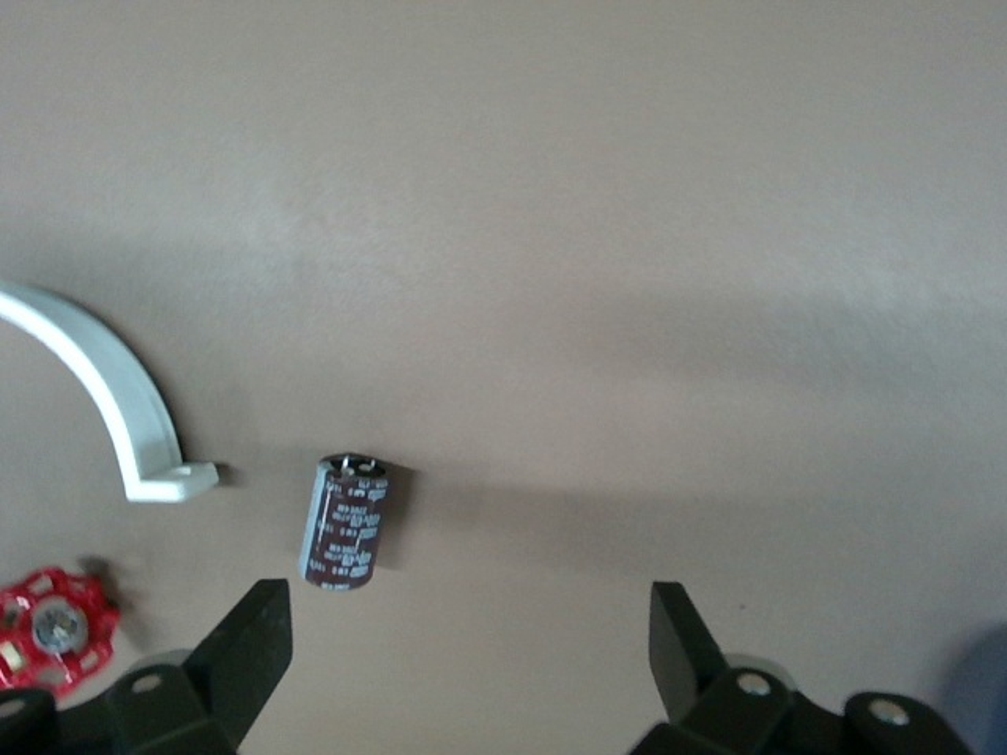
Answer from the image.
the capacitor z distance from camera (millimetres) = 228
the capacitor measured width (millimetres) = 27
physical length of the capacitor (millimetres) = 52
